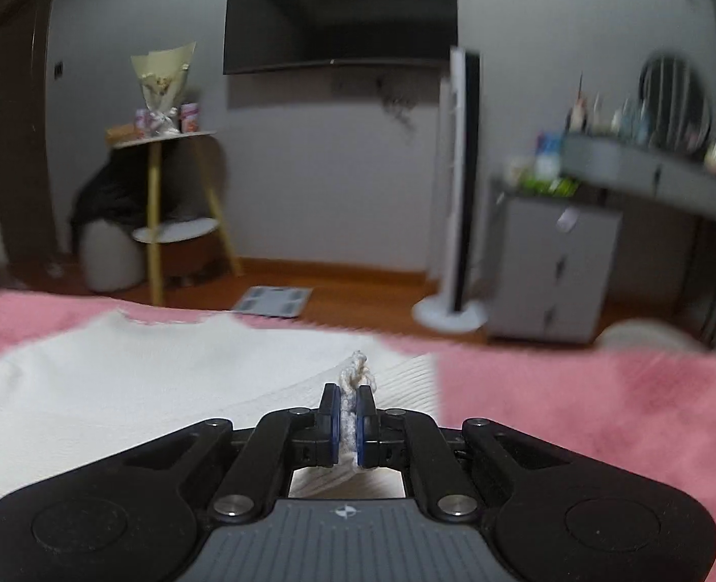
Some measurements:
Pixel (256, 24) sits 1.28 m from the camera.
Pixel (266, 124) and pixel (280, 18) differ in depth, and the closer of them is pixel (280, 18).
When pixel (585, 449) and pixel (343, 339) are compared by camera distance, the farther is pixel (343, 339).
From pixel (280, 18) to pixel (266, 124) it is 0.50 m.
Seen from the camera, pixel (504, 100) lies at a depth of 1.29 m.
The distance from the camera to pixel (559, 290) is 1.17 m.
